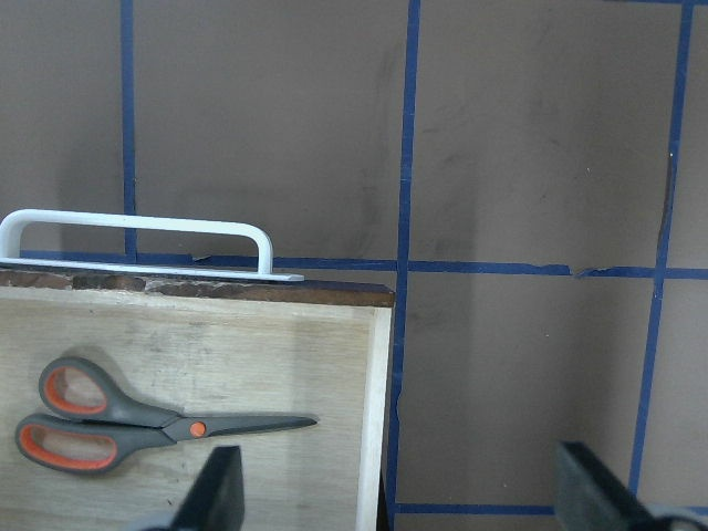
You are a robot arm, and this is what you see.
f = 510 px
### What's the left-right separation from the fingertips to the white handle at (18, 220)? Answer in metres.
Probably 0.218m to the left.

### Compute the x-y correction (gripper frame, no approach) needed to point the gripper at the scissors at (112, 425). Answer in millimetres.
The in-plane displacement from the gripper axis to the scissors at (112, 425) amounts to 179mm to the left and 68mm down.

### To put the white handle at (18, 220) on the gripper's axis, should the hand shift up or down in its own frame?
In the gripper's own frame, pointing straight at the white handle at (18, 220) requires the gripper to move up.

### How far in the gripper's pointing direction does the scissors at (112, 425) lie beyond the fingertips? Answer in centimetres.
Roughly 18.4cm ahead of the tips.

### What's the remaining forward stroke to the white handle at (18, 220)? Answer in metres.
About 0.158m along the axis.

